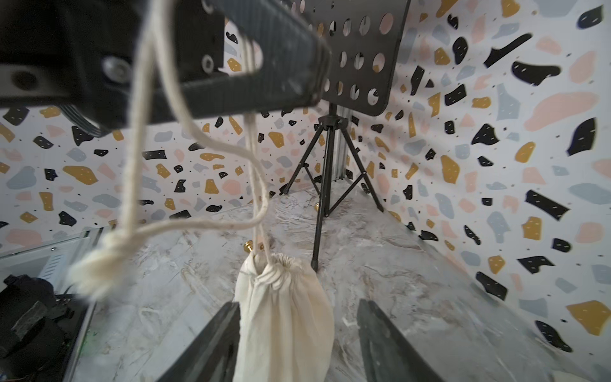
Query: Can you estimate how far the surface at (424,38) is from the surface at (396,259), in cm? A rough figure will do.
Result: Roughly 47 cm.
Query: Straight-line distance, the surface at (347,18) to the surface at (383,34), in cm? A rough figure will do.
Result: Roughly 9 cm.
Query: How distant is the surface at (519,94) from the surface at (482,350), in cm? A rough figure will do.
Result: Roughly 40 cm.
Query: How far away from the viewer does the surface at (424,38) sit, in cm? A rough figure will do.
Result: Roughly 47 cm.
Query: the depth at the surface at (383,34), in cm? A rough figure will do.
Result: Roughly 29 cm.
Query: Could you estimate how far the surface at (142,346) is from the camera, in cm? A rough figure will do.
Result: Roughly 36 cm.
